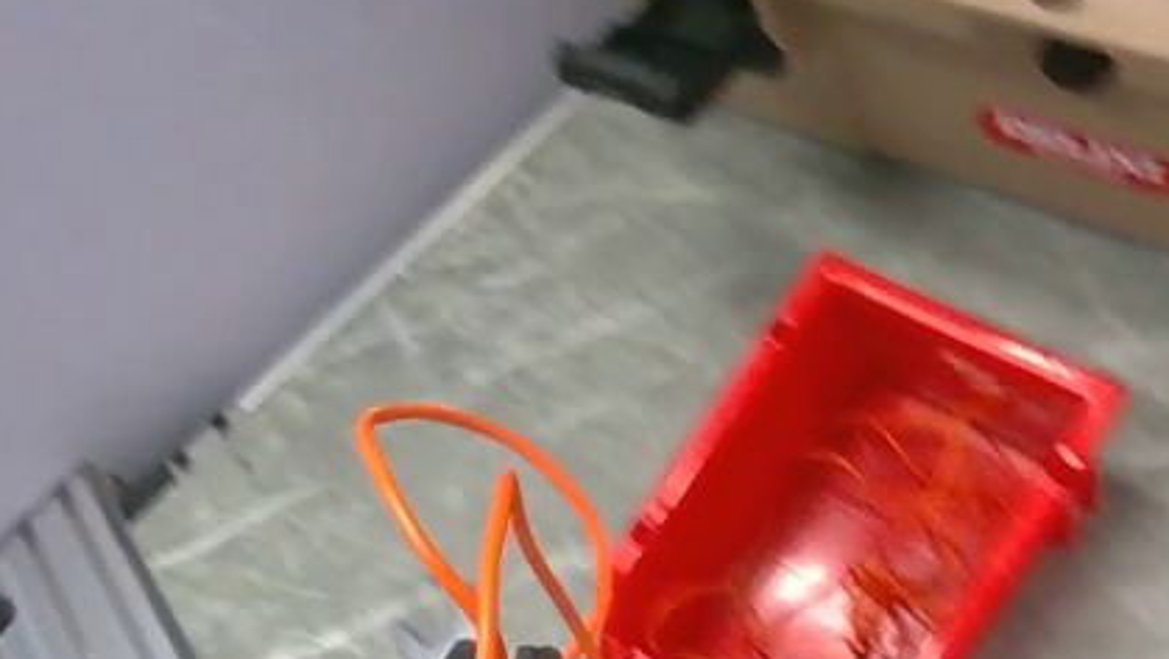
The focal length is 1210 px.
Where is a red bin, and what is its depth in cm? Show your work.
Location: (1016, 372)
Edges: (696, 436), (987, 629)
Span in the image = √((987 - 696)² + (629 - 436)²) = 349 px
Real span ≈ 12.0 cm
Distance = focal length × real span / span in the image = 1210 × 12.0 / 349 = 41.6 cm
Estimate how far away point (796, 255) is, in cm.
53.4
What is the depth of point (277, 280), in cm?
63.7
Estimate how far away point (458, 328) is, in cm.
59.3
